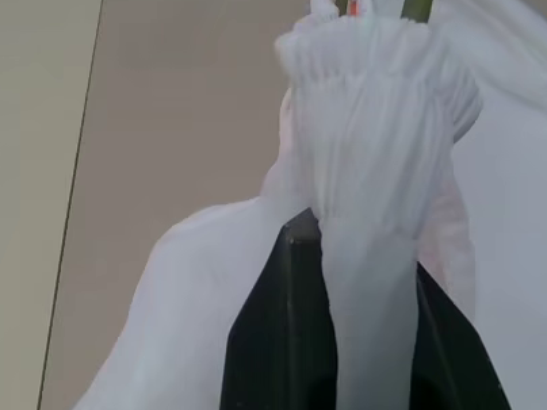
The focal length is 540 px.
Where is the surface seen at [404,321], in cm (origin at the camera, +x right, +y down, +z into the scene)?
(1.5, 1.4, 6.3)

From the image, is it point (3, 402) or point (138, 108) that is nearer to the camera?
point (3, 402)

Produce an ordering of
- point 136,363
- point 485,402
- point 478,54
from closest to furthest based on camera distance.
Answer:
point 485,402
point 136,363
point 478,54

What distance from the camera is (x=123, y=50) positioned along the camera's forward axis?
15.30 inches

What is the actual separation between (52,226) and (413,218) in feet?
0.97

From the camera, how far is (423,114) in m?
0.07

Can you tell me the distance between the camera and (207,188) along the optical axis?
303 millimetres

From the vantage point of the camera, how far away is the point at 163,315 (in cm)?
22.3

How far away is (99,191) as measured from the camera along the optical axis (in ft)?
1.06

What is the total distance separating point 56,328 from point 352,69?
0.859 feet

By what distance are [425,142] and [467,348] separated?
0.084 feet

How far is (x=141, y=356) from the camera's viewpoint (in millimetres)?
221

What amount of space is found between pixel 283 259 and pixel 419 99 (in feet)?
0.09

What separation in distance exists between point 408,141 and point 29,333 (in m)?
0.28

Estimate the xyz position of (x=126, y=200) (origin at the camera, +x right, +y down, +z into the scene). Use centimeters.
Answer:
(-8.6, -0.2, 31.2)

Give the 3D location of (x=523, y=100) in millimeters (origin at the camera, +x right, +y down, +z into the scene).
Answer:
(134, -56, 283)

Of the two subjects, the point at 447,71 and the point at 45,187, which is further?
the point at 45,187

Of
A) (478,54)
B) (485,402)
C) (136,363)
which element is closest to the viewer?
(485,402)

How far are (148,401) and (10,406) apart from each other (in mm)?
99

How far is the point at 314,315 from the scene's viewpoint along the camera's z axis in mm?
62

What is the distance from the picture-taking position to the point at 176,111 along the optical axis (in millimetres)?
343

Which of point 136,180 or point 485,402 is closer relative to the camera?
point 485,402

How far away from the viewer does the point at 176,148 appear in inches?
12.80
